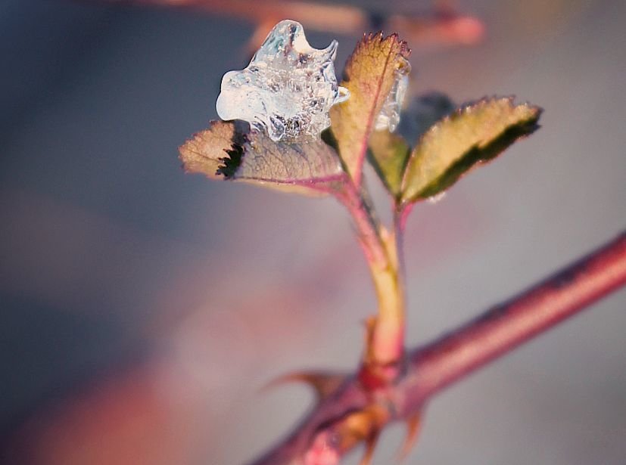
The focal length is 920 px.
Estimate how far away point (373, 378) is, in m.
0.105
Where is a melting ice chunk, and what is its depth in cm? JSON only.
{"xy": [283, 86], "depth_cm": 8.9}
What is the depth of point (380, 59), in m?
0.087
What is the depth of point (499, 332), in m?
0.104
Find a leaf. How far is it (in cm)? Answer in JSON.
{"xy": [261, 159], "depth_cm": 8.5}
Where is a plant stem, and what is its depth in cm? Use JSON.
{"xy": [383, 286], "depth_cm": 9.7}
